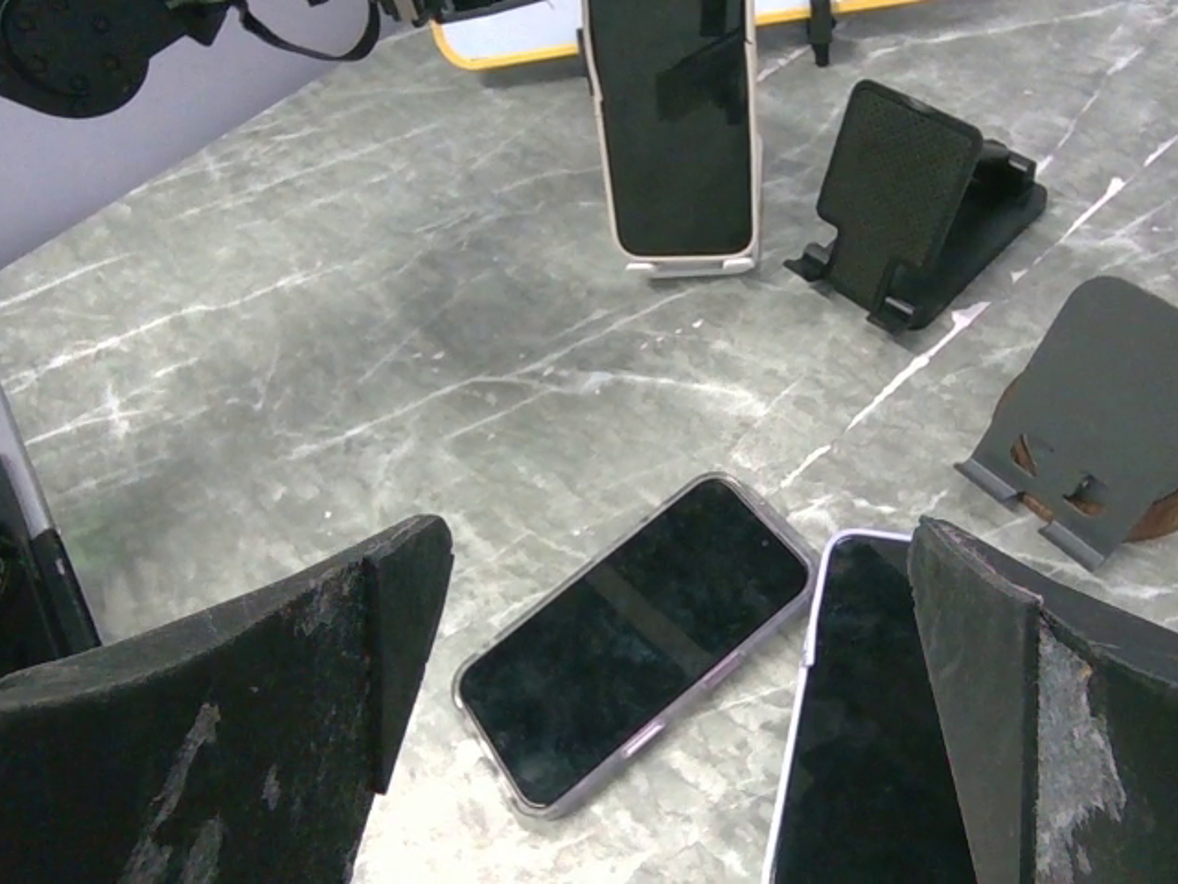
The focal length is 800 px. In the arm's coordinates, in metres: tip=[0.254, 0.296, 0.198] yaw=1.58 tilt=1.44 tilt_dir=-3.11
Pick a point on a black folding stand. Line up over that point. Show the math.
Black folding stand: at (930, 197)
Where the gripper would land: (767, 749)
Gap right in the picture ≈ 0.086 m
Gap up in the picture ≈ 0.213 m
Picture right, in the arm's axes = (cos(yaw), sin(yaw)) = (cos(1.58), sin(1.58)) = (-0.009, 1.000)
Picture up, in the arm's axes = (-sin(yaw), cos(yaw)) = (-1.000, -0.009)
Move = gap right · picture right + gap up · picture up = 0.086 · (-0.009, 1.000) + 0.213 · (-1.000, -0.009) = (-0.214, 0.084) m
Goal = tip + move = (0.254, 0.296) + (-0.214, 0.084) = (0.040, 0.380) m
Distance to move = √((-0.214)² + 0.084²) = 0.230 m
Lined up to begin with (within 0.02 m)? 0.230 ≥ 0.02, so no
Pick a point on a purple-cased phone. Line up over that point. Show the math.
Purple-cased phone: at (545, 811)
Where the gripper would land: (767, 749)
Gap right in the picture ≈ -0.084 m
Gap up in the picture ≈ -0.022 m
Picture right, in the arm's axes = (cos(yaw), sin(yaw)) = (cos(1.58), sin(1.58)) = (-0.009, 1.000)
Picture up, in the arm's axes = (-sin(yaw), cos(yaw)) = (-1.000, -0.009)
Move = gap right · picture right + gap up · picture up = -0.084 · (-0.009, 1.000) + (-0.022) · (-1.000, -0.009) = (0.023, -0.084) m
Goal = tip + move = (0.254, 0.296) + (0.023, -0.084) = (0.277, 0.212) m
Distance to move = √(0.023² + (-0.084)²) = 0.087 m
Lined up to begin with (within 0.02 m)? 0.087 ≥ 0.02, so no
